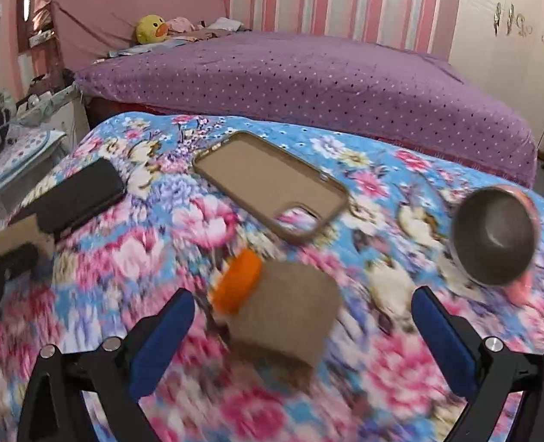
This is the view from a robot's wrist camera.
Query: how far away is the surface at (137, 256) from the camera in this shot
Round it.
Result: about 18 centimeters
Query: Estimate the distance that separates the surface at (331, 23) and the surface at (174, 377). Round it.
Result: about 283 centimeters
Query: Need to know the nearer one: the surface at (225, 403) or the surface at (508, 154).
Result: the surface at (225, 403)
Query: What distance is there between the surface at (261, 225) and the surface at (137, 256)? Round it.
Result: about 10 centimeters
